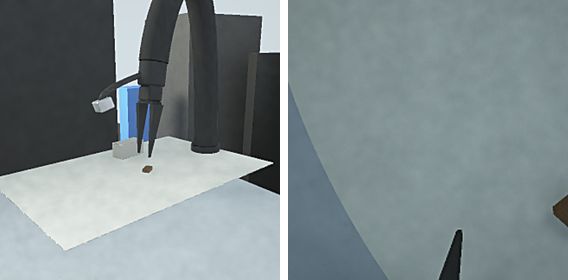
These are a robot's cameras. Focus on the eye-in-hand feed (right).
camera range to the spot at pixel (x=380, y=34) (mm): 180
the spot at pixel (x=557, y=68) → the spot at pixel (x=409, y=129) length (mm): 105
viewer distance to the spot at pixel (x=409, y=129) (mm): 197
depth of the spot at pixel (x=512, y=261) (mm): 212
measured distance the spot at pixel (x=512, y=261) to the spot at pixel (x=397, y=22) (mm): 199
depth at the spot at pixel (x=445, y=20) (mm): 165
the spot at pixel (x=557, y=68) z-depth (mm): 154
